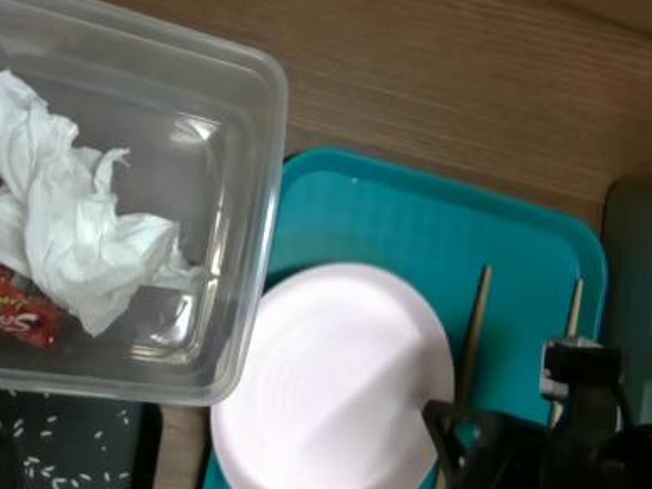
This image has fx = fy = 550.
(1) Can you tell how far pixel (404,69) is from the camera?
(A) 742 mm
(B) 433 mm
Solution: B
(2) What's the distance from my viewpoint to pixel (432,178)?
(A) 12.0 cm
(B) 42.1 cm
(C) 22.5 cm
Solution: B
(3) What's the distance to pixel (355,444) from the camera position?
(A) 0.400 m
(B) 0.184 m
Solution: A
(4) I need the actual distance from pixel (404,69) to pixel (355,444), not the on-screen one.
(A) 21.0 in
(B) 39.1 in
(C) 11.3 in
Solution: C
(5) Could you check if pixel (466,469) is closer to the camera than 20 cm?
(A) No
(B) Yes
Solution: A
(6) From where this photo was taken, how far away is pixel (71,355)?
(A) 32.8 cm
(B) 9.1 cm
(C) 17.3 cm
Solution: A
